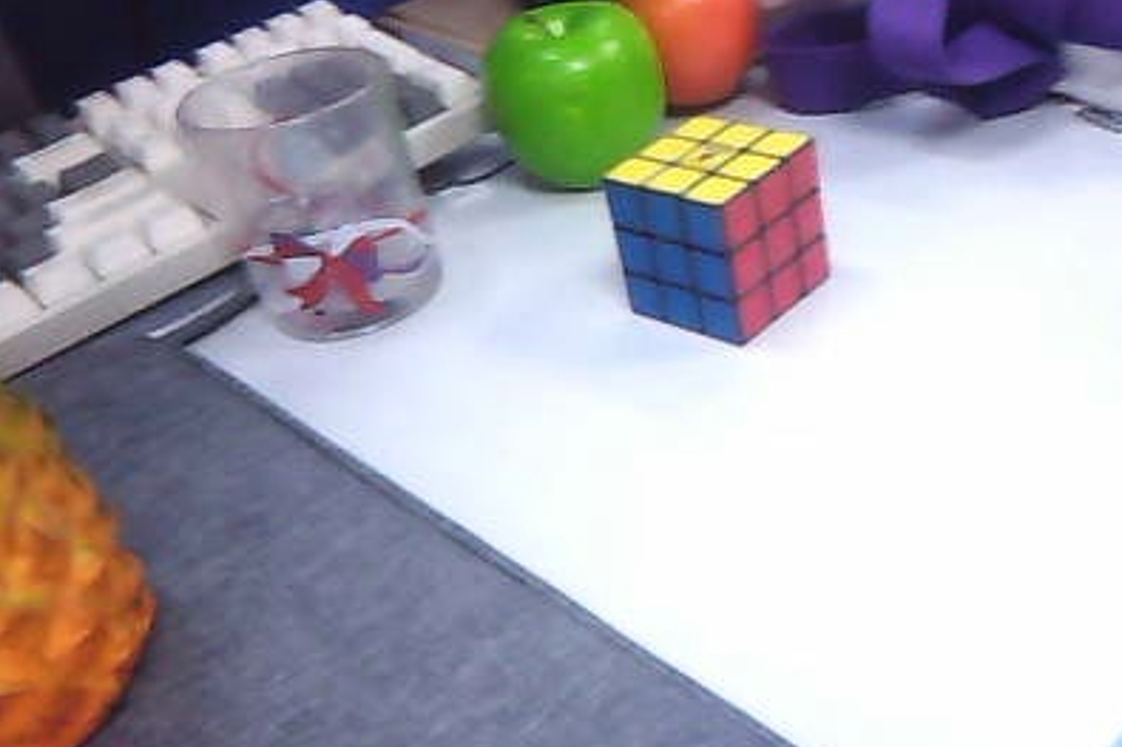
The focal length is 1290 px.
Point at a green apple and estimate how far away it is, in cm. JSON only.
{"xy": [575, 92], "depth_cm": 55.4}
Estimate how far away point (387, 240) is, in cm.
50.7
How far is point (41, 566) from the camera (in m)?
0.303
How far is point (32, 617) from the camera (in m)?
0.301
